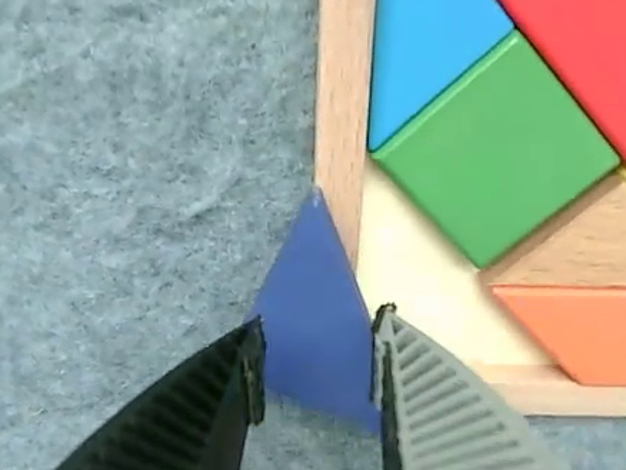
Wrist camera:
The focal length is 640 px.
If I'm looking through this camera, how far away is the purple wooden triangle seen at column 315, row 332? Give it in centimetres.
13.3 cm.
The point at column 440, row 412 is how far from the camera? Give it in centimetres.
9.9 cm.
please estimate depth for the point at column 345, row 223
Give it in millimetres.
135 mm.
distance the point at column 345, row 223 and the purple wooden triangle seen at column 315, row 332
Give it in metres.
0.023 m.
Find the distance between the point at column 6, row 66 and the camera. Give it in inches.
5.1 in.
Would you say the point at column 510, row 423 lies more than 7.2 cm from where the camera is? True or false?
True.
